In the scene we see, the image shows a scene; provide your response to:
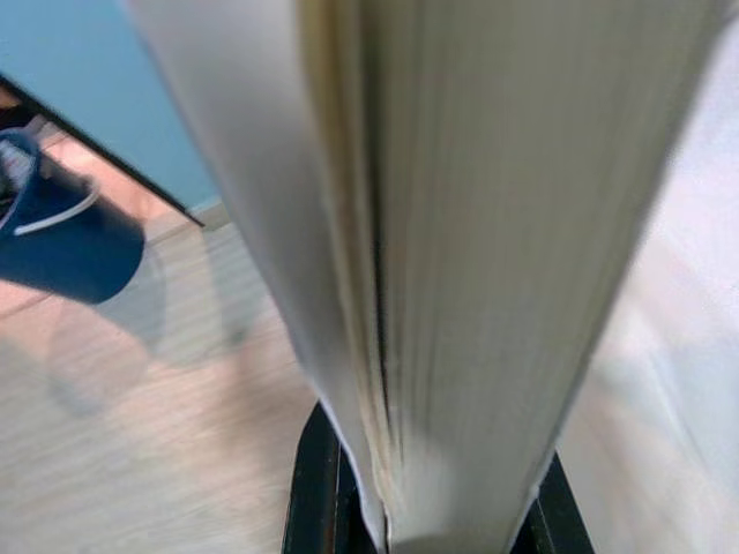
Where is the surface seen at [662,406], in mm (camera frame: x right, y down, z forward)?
(148, 68, 235)

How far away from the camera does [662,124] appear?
1.66 inches

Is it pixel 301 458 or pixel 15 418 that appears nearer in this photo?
pixel 301 458

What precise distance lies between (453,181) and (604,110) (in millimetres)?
14

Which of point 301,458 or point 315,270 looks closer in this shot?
point 315,270

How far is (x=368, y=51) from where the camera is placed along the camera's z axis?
0.121 feet

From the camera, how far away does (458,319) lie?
0.144ft

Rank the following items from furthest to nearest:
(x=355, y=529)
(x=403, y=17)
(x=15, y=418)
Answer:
1. (x=15, y=418)
2. (x=355, y=529)
3. (x=403, y=17)

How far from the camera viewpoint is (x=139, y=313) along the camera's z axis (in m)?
0.883

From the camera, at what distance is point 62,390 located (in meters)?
0.875

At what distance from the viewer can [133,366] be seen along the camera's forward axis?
0.855 m

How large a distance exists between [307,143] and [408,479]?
40 mm

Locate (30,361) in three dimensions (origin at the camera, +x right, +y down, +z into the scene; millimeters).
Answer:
(-656, 175, 900)

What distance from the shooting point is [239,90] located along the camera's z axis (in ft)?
0.167

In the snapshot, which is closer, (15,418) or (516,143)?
(516,143)

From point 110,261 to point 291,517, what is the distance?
942 mm

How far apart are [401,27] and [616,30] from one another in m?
0.017

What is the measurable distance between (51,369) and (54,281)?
180mm

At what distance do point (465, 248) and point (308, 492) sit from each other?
0.142 feet

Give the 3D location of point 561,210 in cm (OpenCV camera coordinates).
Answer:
(1.7, -0.5, 4.2)

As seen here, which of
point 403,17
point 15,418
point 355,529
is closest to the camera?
point 403,17

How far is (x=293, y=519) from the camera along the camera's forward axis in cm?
6.2

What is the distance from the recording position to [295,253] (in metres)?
0.046
